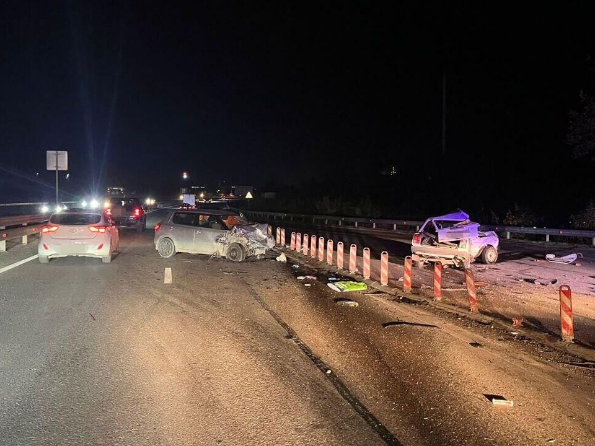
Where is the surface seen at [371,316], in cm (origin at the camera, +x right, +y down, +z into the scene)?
(127, 159, 932)

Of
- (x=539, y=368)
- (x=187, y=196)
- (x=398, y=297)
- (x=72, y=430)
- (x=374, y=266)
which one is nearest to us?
(x=72, y=430)

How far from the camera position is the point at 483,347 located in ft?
24.2

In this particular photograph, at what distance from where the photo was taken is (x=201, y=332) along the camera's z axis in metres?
7.94

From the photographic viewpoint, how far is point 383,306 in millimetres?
10199

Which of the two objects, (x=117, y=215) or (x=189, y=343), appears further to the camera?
(x=117, y=215)

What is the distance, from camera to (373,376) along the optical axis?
6.07m

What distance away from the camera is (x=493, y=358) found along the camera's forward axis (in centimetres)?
688

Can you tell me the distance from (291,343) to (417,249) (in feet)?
30.3

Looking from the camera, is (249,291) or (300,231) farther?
(300,231)

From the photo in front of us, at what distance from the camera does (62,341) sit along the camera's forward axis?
744 centimetres

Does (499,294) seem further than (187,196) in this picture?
No

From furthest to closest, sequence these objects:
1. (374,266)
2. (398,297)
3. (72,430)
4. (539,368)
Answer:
(374,266) → (398,297) → (539,368) → (72,430)

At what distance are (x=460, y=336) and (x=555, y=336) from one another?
141 centimetres

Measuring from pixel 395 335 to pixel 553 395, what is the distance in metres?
2.68

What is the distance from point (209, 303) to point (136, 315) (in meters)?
1.53

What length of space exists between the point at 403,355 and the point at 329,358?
3.17 ft

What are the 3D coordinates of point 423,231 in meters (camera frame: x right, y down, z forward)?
(3.69, 0.26, 15.93)

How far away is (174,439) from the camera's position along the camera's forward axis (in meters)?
4.46

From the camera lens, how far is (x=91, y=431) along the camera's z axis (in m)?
4.61

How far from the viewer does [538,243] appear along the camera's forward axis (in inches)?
998

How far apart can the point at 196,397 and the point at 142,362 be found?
1.41 metres

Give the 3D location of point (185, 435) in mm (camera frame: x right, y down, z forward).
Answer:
(-922, 1752, 4539)
